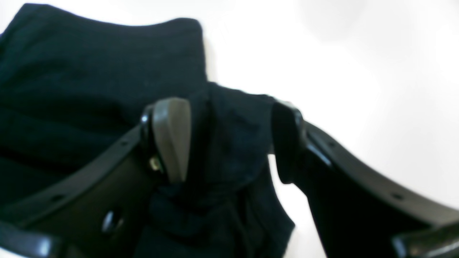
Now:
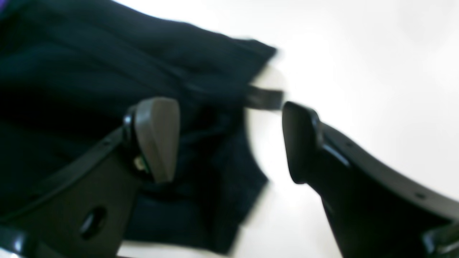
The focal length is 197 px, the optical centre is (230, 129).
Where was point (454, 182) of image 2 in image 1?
[384, 153]
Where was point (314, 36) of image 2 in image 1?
[238, 40]
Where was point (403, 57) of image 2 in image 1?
[318, 52]
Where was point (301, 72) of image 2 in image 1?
[230, 70]
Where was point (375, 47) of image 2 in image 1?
[293, 45]
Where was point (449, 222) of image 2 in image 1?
on the gripper
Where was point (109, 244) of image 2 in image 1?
on the gripper
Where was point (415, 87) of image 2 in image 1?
[332, 75]
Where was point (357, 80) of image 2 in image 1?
[280, 73]
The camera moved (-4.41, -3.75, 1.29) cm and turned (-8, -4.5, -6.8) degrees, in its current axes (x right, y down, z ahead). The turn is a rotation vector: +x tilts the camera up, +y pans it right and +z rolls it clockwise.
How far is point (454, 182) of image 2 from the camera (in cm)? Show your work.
In image 1: (384, 153)
Lens distortion: too large to triangulate
Depth: about 20.3 cm
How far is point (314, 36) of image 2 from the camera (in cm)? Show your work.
In image 1: (238, 40)
Lens distortion: small
Without the rotation = (238, 40) rotated by (8, 4.5, 6.8) degrees = (268, 6)
Disparity in x = 268 - 314 = -46 px
Pixels from centre = 268 - 230 = 38 px
Depth = (focal length * move right - pixels from centre * move ahead) / disparity = (197 * (-4.41) - 38 * 1.29) / (-46) = (-868.77 - 49.02) / (-46) = -917.79 / (-46) = 20.0 cm
